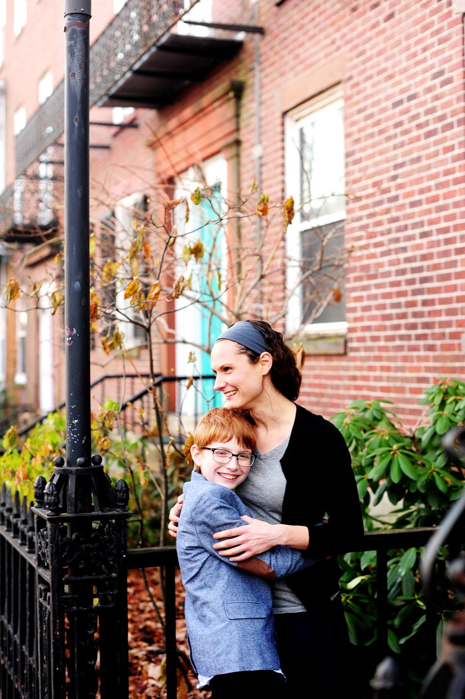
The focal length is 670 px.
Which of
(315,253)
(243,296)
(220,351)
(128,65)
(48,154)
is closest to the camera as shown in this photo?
(220,351)

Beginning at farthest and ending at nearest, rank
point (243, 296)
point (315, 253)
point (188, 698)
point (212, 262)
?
point (315, 253) > point (243, 296) > point (212, 262) > point (188, 698)

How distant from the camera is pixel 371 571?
12.4 ft

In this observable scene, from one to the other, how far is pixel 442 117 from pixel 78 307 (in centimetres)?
362

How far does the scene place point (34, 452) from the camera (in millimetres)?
5312

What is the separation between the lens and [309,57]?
6.53 m

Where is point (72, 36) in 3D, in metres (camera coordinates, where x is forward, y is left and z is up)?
(2.50, 0.60, 1.17)

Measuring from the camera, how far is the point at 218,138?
26.6 feet

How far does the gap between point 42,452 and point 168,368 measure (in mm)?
4844

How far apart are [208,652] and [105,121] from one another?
11.5m

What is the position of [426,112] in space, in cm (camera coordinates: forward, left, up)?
(507, -148, 180)

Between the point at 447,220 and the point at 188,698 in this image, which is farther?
the point at 447,220

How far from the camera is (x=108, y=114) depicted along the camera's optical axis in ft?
39.3

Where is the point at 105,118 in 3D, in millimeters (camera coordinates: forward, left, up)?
(12023, 2295, 4170)

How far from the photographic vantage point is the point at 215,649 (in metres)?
1.94

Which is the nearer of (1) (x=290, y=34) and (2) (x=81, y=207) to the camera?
(2) (x=81, y=207)

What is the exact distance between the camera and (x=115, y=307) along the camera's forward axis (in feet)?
11.6

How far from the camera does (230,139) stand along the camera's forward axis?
309 inches

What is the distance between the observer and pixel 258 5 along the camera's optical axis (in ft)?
24.3

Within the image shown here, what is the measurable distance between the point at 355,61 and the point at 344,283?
1945 millimetres

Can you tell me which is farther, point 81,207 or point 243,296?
point 243,296

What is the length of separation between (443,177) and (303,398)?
258 centimetres

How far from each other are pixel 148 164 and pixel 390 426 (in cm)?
730
